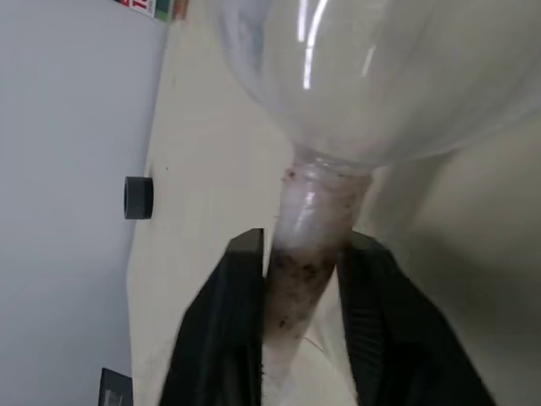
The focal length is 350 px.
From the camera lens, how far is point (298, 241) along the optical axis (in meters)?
0.080

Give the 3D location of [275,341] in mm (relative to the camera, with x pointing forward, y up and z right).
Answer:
(94, -37, 1)

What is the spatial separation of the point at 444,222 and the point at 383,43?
4.9 cm

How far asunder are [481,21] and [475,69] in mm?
10

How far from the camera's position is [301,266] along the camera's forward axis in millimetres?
82

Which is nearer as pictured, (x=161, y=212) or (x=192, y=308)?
(x=192, y=308)

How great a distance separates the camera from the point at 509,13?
8.0cm

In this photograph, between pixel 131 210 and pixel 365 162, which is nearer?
pixel 365 162

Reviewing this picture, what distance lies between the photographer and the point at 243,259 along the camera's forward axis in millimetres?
75

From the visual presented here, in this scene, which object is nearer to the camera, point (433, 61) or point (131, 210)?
point (433, 61)

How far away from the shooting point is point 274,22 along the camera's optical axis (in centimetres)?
7.8

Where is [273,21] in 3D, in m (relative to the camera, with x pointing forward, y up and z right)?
(0.077, 0.040, 0.001)

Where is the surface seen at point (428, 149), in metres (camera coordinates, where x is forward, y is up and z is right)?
(0.084, 0.013, 0.038)

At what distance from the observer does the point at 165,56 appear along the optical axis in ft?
1.835

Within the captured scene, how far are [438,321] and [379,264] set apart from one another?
16 mm

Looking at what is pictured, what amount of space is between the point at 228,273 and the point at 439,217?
0.200ft

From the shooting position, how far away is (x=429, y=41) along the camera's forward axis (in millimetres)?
79

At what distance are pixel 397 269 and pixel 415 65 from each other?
47 millimetres

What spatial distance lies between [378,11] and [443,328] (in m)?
0.064

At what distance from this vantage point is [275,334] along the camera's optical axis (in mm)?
92

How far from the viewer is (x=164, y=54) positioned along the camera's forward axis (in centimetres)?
56.8
